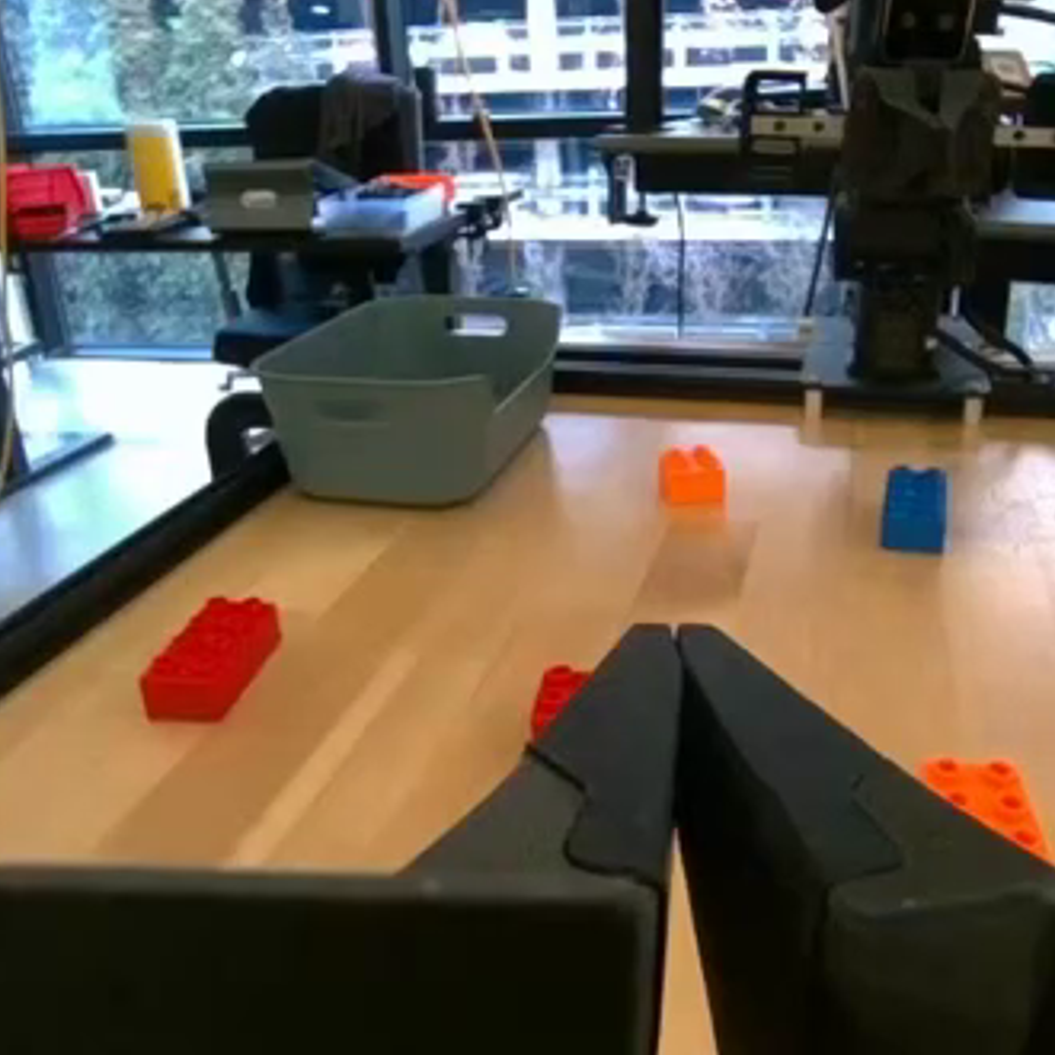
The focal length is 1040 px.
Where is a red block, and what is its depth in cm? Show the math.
Pixel: (203, 672)
Opposite edges: (161, 718), (268, 603)
Apparent size = sqrt((268 - 161)^2 + (718 - 603)^2) = 157 px
Physical size ≈ 6.6 cm
Depth = focal length * physical size / apparent size = 1040 * 6.6 / 157 = 43.7 cm
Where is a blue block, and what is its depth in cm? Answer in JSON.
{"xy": [912, 509], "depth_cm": 52.6}
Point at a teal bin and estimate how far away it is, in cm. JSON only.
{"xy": [410, 388], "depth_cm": 56.6}
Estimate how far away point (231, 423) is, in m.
0.710
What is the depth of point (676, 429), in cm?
71.2
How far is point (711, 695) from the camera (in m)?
0.086
